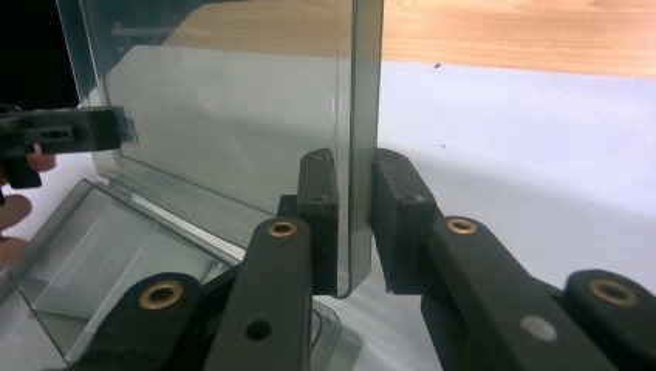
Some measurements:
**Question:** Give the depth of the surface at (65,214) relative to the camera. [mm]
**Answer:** 205mm or so.

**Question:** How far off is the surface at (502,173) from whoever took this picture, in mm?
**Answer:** It's roughly 142mm from the lens.

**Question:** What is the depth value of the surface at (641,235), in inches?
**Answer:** 4.4in or so.

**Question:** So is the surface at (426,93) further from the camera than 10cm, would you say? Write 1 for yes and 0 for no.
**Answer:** 1

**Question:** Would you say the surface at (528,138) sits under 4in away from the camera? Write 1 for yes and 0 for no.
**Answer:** 0

